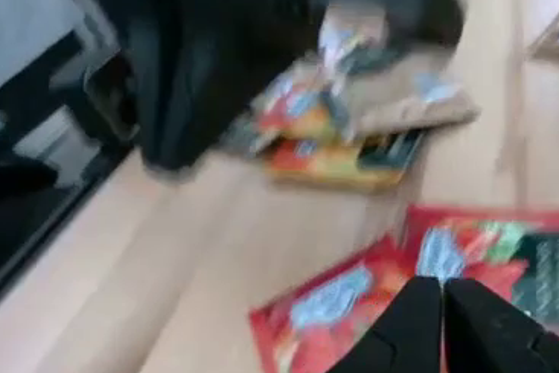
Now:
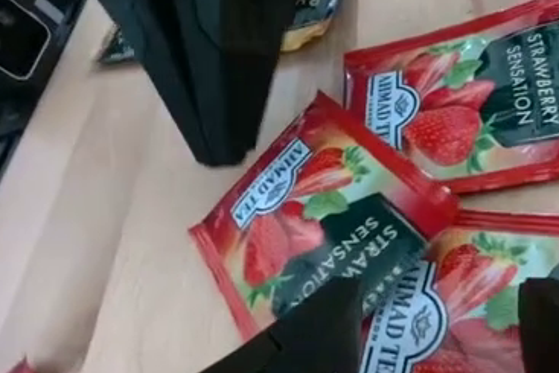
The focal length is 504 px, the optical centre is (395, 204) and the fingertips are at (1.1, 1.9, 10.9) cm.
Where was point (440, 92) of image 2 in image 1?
[482, 261]
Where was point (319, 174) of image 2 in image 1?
[374, 301]
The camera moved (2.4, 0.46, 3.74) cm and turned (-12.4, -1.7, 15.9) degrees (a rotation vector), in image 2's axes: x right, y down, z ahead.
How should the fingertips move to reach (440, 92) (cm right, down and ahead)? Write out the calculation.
Same point in image 1: (482, 261)
Lens distortion: small
With the camera's turn undone = (482, 261) rotated by (12.4, 1.7, -15.9) degrees = (495, 124)
Disparity in x = 495 - 440 = 55 px
Pixels from centre = 495 - 395 = 100 px
Depth = (focal length × move right - pixels from centre × move ahead) / disparity = (504 × 2.4 - 100 × 3.74) / 55 = (1209.6 - 374) / 55 = 835.6 / 55 = 15.2 cm
Right of the camera = (x - centre x) × depth / focal length = (440 - 395) × 15.2 / 504 = 1.4 cm
Down from the camera = (y - centre y) × depth / focal length = (92 - 204) × 15.2 / 504 = -3.4 cm
Offset = (right, down, depth) - fingertips = (1.4, -3.4, 15.2) - (1.1, 1.9, 10.9) = (0.3, -5.3, 4.3) cm
Between the fingers? no
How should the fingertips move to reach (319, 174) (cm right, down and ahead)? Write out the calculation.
Same point in image 1: (374, 301)
Lens distortion: small
With the camera's turn undone = (374, 301) rotated by (12.4, 1.7, -15.9) degrees = (401, 192)
Disparity in x = 401 - 319 = 82 px
Pixels from centre = 401 - 395 = 6 px
Depth = (focal length × move right - pixels from centre × move ahead) / disparity = (504 × 2.4 - 6 × 3.74) / 82 = (1209.6 - 22.44) / 82 = 1187.16 / 82 = 14.5 cm
Right of the camera = (x - centre x) × depth / focal length = (319 - 395) × 14.5 / 504 = -2.2 cm
Down from the camera = (y - centre y) × depth / focal length = (174 - 204) × 14.5 / 504 = -0.9 cm
Offset = (right, down, depth) - fingertips = (-2.2, -0.9, 14.5) - (1.1, 1.9, 10.9) = (-3.3, -2.8, 3.6) cm
Between the fingers? no
